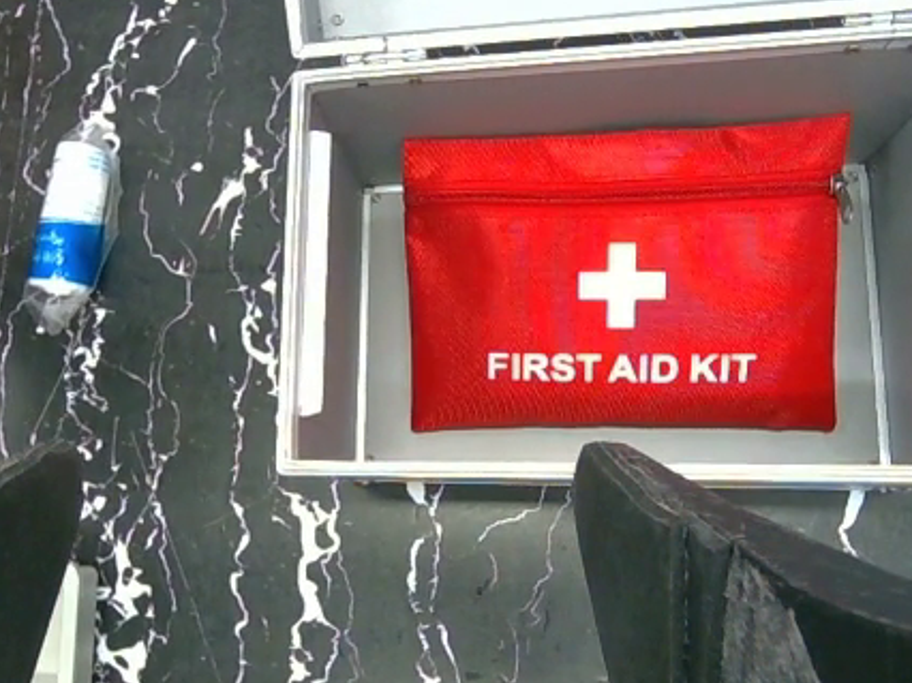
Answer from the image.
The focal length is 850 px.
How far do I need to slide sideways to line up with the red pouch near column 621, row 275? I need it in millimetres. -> right 119
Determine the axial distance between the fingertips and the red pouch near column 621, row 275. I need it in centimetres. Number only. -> 17.6
